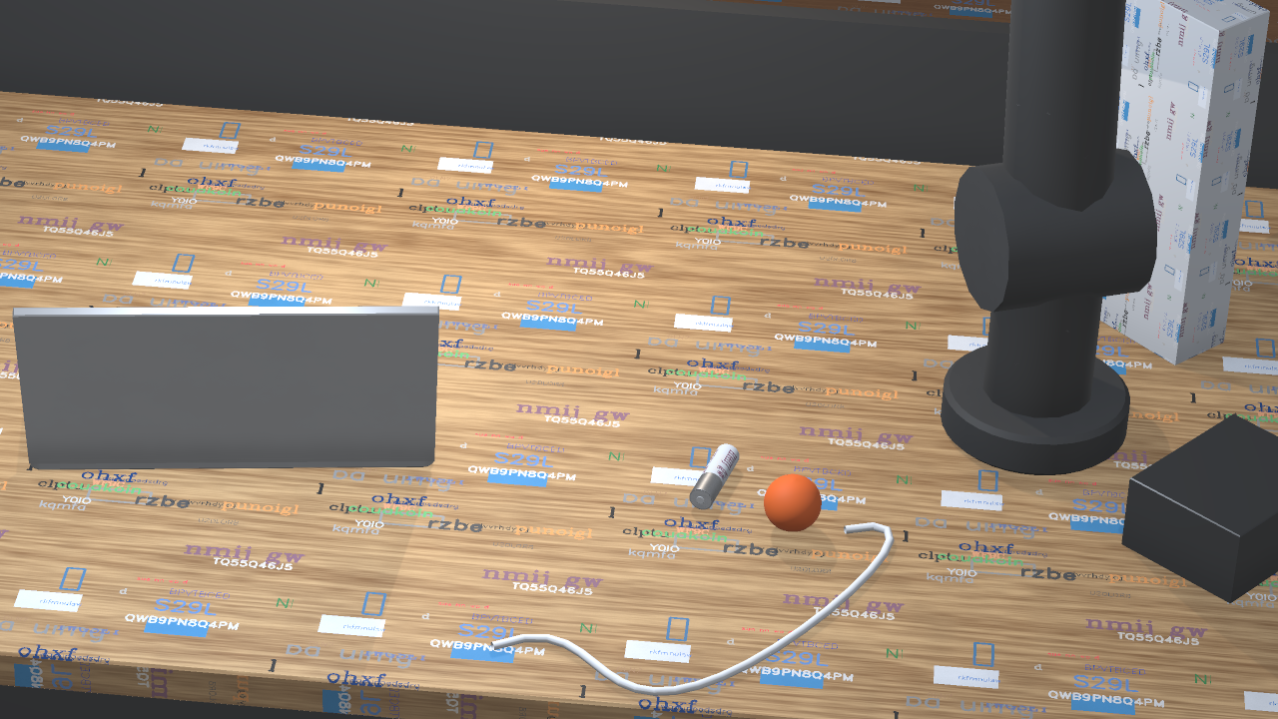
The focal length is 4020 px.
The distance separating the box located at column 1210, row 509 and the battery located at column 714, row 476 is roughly 0.4 meters.
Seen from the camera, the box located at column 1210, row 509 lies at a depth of 2.9 meters.
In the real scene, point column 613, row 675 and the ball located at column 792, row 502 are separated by 0.2 meters, point to point.
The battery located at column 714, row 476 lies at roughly 3.0 meters from the camera.
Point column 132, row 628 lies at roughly 2.8 meters from the camera.
